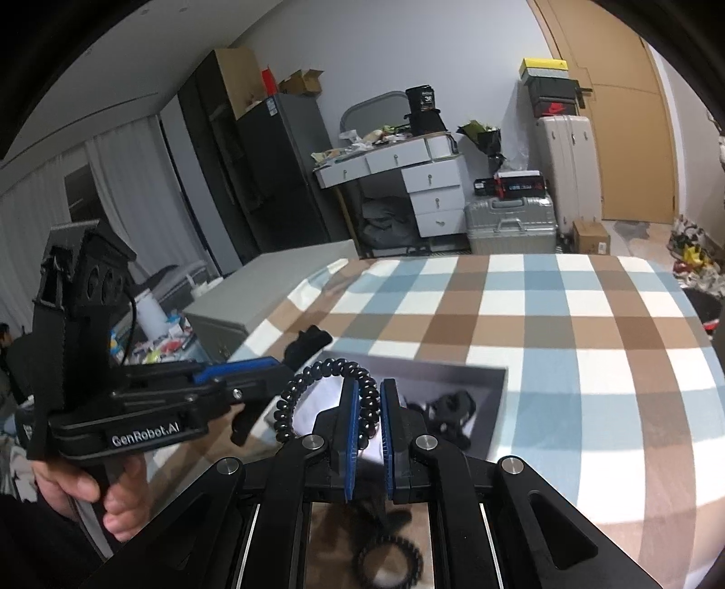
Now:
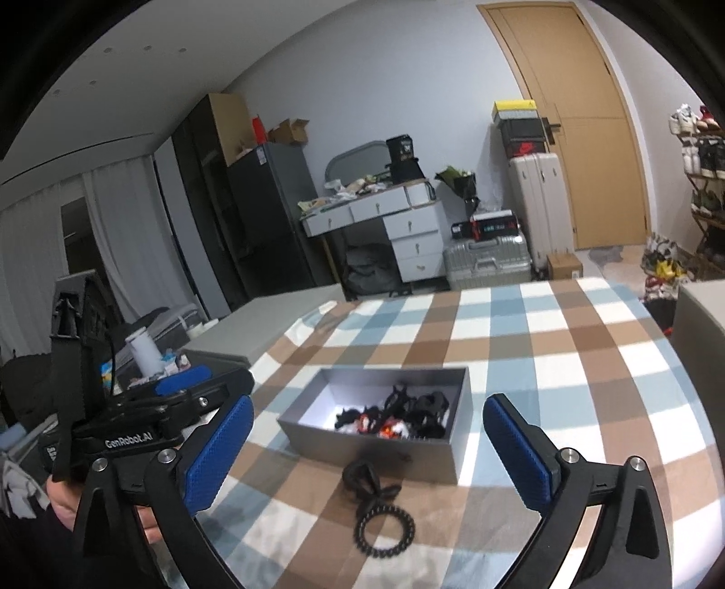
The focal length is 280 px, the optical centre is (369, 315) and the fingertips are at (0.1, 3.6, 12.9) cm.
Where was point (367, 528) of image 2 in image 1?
[367, 559]
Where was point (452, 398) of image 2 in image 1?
[480, 402]
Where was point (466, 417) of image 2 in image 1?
[499, 432]
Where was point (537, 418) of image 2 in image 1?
[579, 434]
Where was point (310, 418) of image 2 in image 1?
[310, 410]
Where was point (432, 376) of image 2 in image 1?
[459, 373]
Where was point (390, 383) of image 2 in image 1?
[409, 376]
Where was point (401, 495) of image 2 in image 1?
[410, 524]
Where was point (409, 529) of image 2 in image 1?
[416, 565]
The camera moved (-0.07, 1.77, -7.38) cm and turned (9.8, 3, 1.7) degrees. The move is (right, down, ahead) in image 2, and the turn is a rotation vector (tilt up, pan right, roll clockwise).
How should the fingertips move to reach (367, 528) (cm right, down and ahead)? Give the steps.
In image 1: (367, 559)
Lens distortion: too large to triangulate
Depth: about 19.0 cm
Right of the camera: about -0.2 cm
Down from the camera: about 18.4 cm
From the fingertips = (right, down, depth) - fingertips = (-0.2, 18.4, 19.0) - (0.1, 3.6, 12.9) = (-0.3, 14.8, 6.1) cm
Would closing now pinch that exact spot? no
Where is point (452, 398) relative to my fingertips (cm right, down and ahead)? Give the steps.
In image 1: (480, 402)
Lens distortion: small
Corrected for the turn = (480, 402) rotated by (-9.8, -3, -1.7) degrees = (474, 452)
Parallax in y = 452 - 398 = 54 px
Pixels from centre = 452 - 315 = 137 px
Depth = (focal length * move down - pixels from centre * move ahead) / parallax = (280 * 1.77 - 137 * (-7.38)) / 54 = (495.6 - (-1011.06)) / 54 = 1506.66 / 54 = 27.9 cm
Right of the camera: about 8.8 cm
Down from the camera: about 8.9 cm
From the fingertips = (right, down, depth) - fingertips = (8.8, 8.9, 27.9) - (0.1, 3.6, 12.9) = (8.7, 5.3, 15.0) cm
Would closing now pinch that exact spot? no
